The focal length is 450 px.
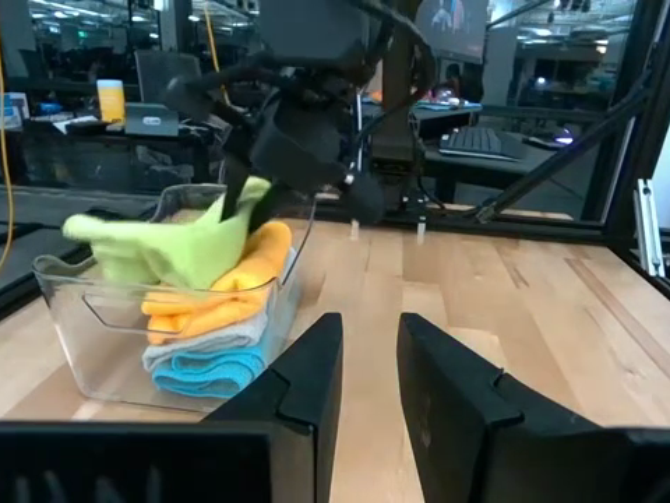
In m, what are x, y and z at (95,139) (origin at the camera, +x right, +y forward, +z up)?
(-1.140, 2.133, 0.535)

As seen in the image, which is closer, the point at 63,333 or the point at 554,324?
the point at 63,333

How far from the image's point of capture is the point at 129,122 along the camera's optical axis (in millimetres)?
2146

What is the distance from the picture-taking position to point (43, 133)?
85.05 inches

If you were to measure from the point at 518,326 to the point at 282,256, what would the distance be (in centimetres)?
27.6

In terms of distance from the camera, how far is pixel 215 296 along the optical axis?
1.075 feet

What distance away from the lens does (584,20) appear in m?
2.65

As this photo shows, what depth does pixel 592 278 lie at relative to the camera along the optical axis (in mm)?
619

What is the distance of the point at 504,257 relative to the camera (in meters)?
0.67

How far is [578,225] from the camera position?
2.569 ft

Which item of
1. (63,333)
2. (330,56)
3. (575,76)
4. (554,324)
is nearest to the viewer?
(330,56)

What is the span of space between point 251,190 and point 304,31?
0.485ft

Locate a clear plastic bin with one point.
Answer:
(77, 302)

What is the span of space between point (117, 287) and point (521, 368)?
13.73 inches

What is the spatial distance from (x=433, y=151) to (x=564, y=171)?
0.39 m

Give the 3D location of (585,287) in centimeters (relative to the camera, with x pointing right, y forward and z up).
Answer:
(32.9, 59.2, -4.7)

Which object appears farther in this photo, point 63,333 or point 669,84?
point 669,84

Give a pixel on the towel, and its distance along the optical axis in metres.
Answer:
(120,239), 0.326 metres

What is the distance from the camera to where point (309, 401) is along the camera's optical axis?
0.06 m
